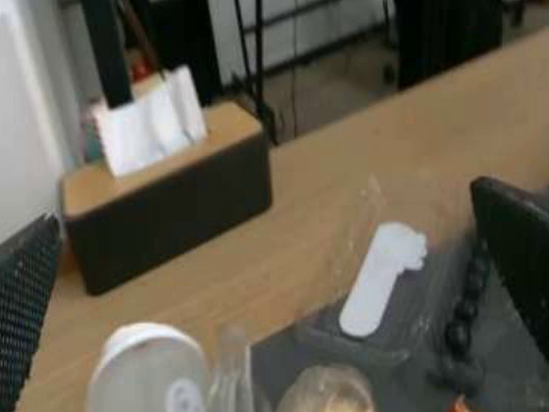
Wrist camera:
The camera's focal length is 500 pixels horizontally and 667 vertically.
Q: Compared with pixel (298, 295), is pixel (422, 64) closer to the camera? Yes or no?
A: no
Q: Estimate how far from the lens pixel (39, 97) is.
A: Roughly 541 mm from the viewpoint.
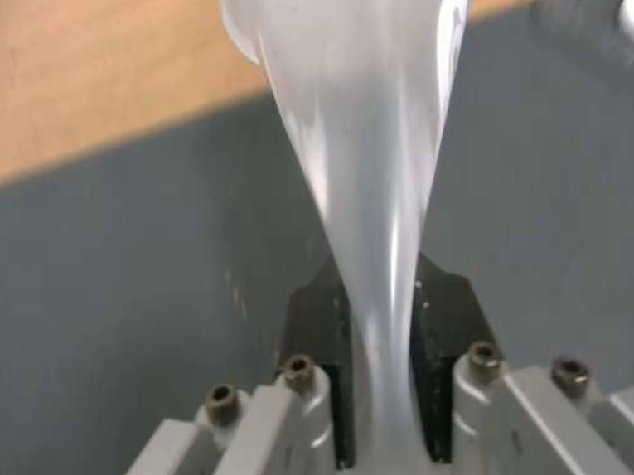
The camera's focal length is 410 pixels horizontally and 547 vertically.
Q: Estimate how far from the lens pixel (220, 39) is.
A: Roughly 265 mm from the viewpoint.
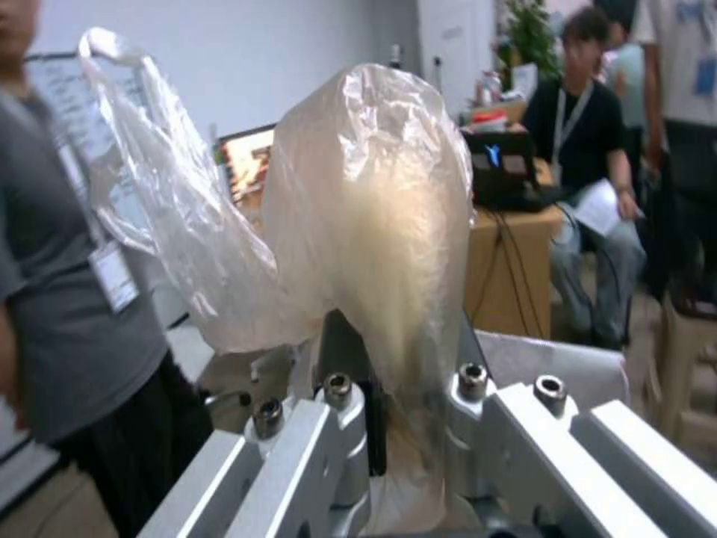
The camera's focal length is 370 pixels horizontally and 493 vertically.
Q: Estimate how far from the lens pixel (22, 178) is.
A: Roughly 709 mm from the viewpoint.
